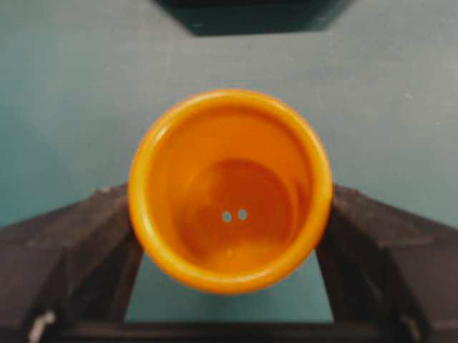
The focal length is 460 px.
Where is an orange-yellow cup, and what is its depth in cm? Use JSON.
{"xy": [231, 182], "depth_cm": 15.8}
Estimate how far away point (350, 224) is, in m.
0.104
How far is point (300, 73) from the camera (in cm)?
23.6
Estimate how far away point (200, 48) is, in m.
0.244
